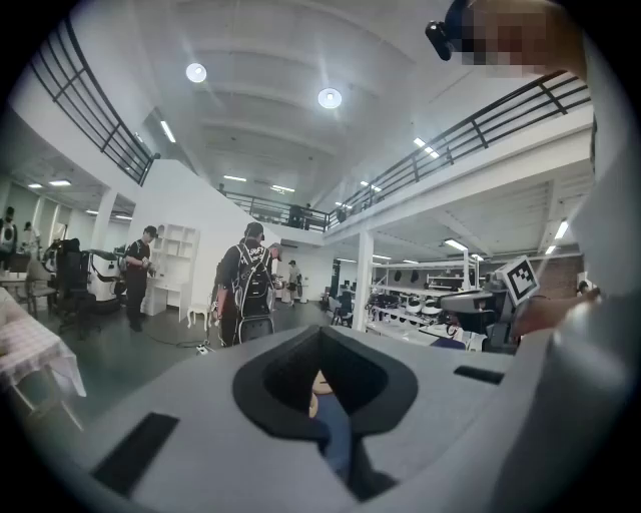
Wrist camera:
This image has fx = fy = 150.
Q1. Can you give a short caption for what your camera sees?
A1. Several people stand and work in a large white hall with railed upper walkways, seen through a fisheye lens.

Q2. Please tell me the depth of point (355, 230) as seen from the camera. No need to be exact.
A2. 4.1 m

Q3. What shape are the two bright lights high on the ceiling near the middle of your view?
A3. Round

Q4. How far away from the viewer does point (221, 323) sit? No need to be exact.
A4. 1.2 m

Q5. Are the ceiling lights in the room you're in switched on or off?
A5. The ceiling lights are switched on.

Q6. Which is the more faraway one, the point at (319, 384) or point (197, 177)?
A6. Point (197, 177)

